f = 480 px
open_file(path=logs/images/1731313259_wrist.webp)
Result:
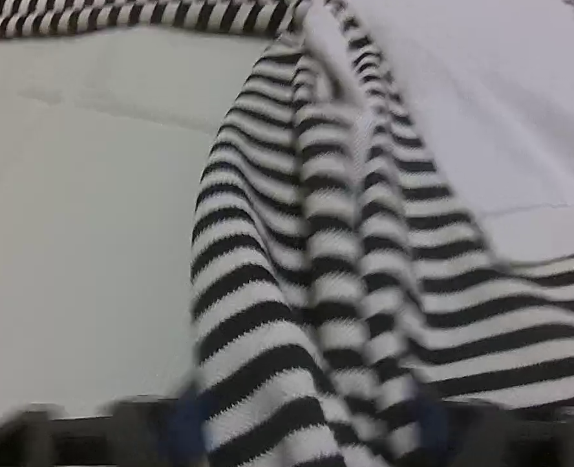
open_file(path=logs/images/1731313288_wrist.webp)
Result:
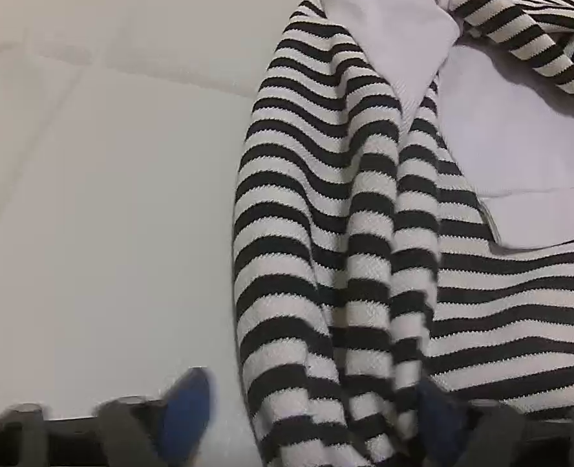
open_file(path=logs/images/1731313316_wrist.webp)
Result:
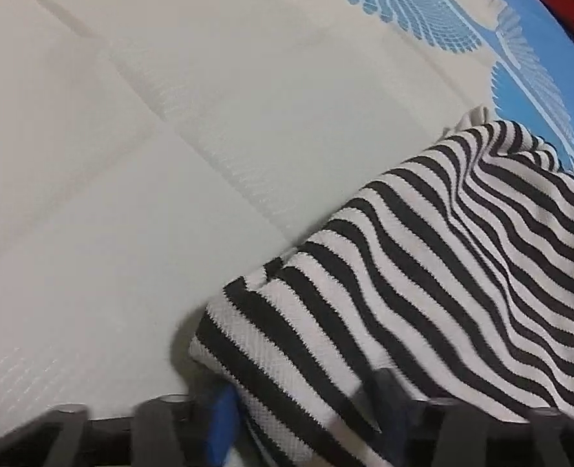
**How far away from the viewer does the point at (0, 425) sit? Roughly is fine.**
12 cm

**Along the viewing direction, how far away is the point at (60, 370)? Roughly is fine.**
14 cm

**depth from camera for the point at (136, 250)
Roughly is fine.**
17 cm

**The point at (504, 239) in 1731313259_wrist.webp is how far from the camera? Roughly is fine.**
20 cm

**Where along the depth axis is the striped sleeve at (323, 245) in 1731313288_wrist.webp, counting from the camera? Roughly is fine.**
19 cm

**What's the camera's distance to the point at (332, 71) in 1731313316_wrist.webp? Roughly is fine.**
28 cm

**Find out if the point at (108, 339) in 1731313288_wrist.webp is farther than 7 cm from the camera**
Yes

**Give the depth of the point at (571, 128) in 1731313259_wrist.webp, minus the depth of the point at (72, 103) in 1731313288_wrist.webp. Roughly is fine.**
3 cm

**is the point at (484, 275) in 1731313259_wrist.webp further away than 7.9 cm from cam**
Yes

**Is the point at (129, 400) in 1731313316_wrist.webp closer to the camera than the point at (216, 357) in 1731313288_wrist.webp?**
Yes

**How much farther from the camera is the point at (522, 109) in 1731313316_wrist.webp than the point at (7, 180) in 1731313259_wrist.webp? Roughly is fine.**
20 cm

